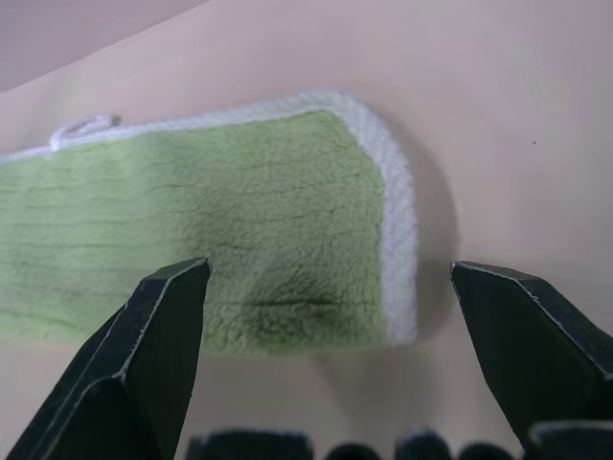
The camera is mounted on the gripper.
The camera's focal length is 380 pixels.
Operator: Is pixel (x=244, y=121) nearer to the camera than pixel (x=487, y=299), or the other way round?
Robot: Should be pixel (x=487, y=299).
Operator: Can you tell how far pixel (x=216, y=137) is from the camera?
Robot: That's 0.153 metres.
Operator: How far does pixel (x=487, y=299) sit from pixel (x=216, y=137)?
Robot: Around 0.115 metres.
Operator: When you look at this photo, can you tell me which of the two, pixel (x=428, y=148) or pixel (x=130, y=222), is positioned farther away from the camera that took it?
Robot: I'd go with pixel (x=130, y=222).
Operator: I'd like to know the distance between pixel (x=244, y=121) and pixel (x=130, y=222).
Robot: 0.061 metres or so.
Operator: How far off is pixel (x=423, y=356) from whoever took this picture?
Robot: The camera is 0.098 metres from pixel (x=423, y=356).
Operator: Range to pixel (x=558, y=312)?
Robot: It's about 0.066 metres away.
Operator: What distance is there between pixel (x=558, y=312) and pixel (x=423, y=356)?
Robot: I'd say 0.039 metres.
